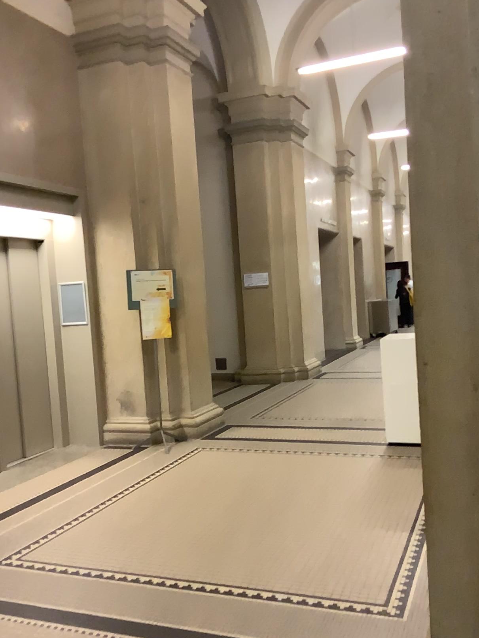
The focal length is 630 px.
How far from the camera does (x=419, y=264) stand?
1.78m

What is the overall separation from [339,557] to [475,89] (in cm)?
272

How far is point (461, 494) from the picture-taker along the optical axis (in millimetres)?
1673

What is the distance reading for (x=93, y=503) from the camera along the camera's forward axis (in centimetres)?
466

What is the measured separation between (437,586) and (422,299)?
33.0 inches

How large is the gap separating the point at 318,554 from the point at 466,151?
2.63 m

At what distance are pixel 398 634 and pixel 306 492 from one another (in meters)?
1.93

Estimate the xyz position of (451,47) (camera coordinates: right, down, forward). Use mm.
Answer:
(564, -721, 1663)

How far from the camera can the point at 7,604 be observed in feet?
10.6

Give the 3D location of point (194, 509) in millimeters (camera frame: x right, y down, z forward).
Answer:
(-320, 1345, 4423)

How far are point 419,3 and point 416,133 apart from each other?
0.34 metres

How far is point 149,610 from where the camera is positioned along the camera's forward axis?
3060 millimetres

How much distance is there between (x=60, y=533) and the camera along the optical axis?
412 centimetres

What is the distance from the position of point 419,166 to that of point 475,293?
429 millimetres

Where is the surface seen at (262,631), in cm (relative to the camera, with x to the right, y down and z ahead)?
(10, 140, 280)

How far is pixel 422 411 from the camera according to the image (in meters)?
1.86

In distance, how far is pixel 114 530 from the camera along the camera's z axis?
4.12 m

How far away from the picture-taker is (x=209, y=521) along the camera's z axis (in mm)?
4179
